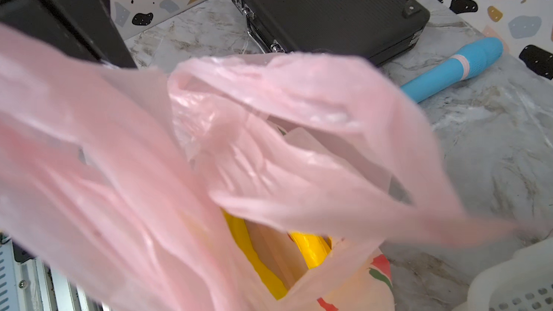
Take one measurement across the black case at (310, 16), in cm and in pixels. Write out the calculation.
Physical size: about 28.6 cm
Edges: (245, 16), (429, 16)
Size in the image = 429 - 245 = 184 px
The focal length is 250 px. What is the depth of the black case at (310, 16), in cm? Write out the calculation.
Distance = focal length * physical size / size in the image = 250 * 28.6 / 184 = 38.9 cm
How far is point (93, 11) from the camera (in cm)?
10.4
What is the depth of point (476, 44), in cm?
36.6
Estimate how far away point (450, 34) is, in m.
0.426
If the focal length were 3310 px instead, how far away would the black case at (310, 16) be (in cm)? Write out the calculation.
Distance = focal length * physical size / size in the image = 3310 * 28.6 / 184 = 514.5 cm
